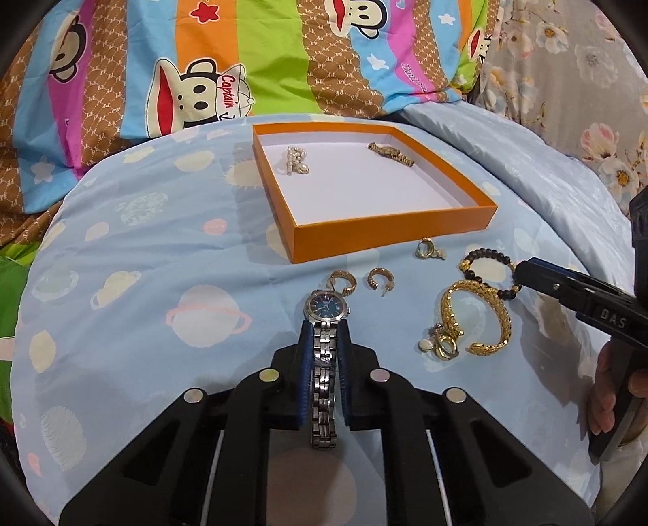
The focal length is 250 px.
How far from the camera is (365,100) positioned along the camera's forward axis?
448mm

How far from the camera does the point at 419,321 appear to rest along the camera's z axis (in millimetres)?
147

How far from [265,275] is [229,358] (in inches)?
2.27

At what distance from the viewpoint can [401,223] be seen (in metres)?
0.169

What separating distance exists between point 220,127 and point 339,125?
0.592ft

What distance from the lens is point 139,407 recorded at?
0.286 feet

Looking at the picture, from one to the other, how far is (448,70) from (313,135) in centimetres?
73.2

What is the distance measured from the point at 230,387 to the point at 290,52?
0.574 meters

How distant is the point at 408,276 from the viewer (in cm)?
17.0

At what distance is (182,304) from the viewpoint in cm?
13.3

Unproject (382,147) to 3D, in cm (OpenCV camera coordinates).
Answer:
(8.0, -15.8, 31.1)

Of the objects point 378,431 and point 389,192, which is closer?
point 378,431

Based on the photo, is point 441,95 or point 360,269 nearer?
point 360,269

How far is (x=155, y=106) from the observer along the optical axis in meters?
0.313

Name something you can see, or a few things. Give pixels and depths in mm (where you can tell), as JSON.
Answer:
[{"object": "floral fabric", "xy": [587, 61]}, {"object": "gold bracelet", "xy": [476, 320]}, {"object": "silver watch", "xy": [326, 310], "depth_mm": 135}, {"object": "orange tray", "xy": [389, 233], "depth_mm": 172}, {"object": "small ring charm", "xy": [427, 249]}, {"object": "striped monkey-print quilt", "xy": [243, 61], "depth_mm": 356}]

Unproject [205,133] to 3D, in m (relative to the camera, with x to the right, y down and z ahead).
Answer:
(-0.174, -0.190, 0.301)

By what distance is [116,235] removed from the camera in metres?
0.160

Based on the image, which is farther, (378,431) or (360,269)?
(360,269)
